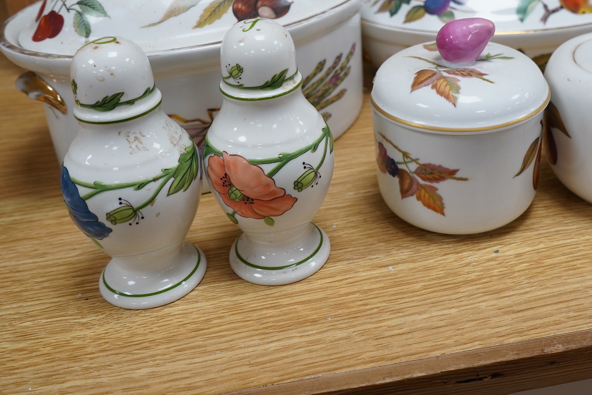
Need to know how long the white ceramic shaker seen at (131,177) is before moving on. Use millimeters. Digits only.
131
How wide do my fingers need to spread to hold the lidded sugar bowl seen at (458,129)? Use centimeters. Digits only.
9.0
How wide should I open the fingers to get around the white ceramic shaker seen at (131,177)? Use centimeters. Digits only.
6.6
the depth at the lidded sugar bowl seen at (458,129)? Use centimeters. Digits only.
47.0
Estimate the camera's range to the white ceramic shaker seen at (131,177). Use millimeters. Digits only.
431
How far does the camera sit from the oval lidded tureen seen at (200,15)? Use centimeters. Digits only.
51.0
